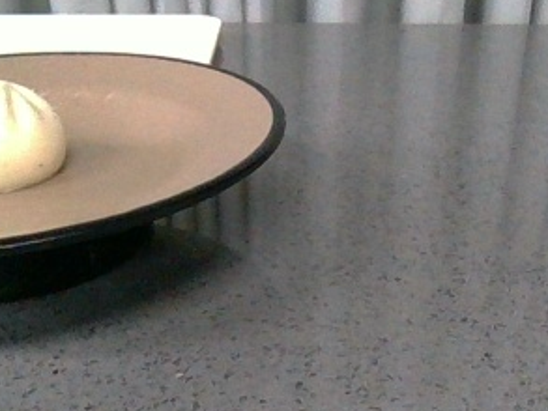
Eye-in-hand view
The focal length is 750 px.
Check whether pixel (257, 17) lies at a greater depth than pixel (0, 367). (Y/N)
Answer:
Y
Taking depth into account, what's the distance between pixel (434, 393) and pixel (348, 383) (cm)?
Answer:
approximately 2.6 cm
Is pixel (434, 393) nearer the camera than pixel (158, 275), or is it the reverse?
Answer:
pixel (434, 393)
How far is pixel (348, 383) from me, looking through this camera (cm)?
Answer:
approximately 21.8 cm
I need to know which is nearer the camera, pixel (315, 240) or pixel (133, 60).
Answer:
pixel (315, 240)
